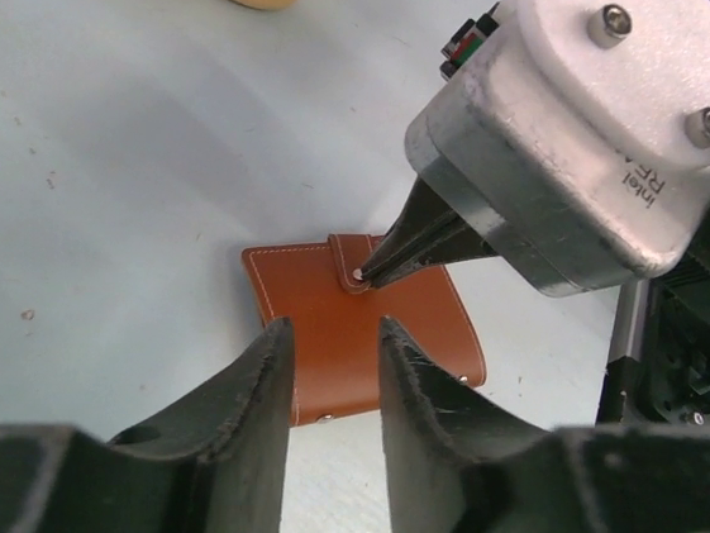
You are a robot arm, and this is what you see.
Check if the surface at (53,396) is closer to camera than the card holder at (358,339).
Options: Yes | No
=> Yes
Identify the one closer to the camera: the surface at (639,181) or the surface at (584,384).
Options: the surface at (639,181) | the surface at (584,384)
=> the surface at (639,181)
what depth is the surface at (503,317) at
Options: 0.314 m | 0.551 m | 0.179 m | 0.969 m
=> 0.314 m
